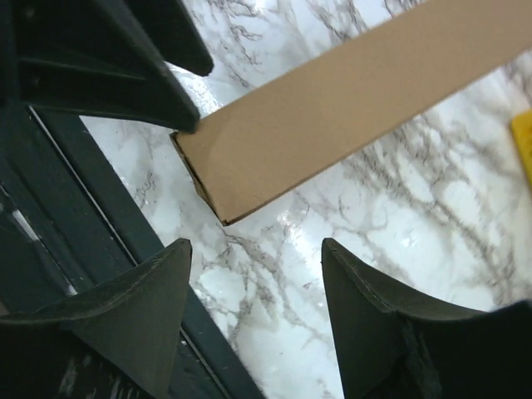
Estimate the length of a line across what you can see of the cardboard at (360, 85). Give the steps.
True span ~ 5.8 cm
Edges: (338, 47), (387, 132)
Span in the image = sqrt((387 - 338)**2 + (132 - 47)**2) = 98 px
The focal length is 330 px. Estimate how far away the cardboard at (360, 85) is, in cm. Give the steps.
Depth = focal length * true span / span in the image = 330 * 5.8 / 98 = 19.5 cm
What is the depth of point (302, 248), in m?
0.38
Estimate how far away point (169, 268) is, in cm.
11.5
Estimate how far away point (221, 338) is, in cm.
36.6
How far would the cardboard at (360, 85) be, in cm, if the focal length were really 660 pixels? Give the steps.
Depth = focal length * true span / span in the image = 660 * 5.8 / 98 = 39.1 cm
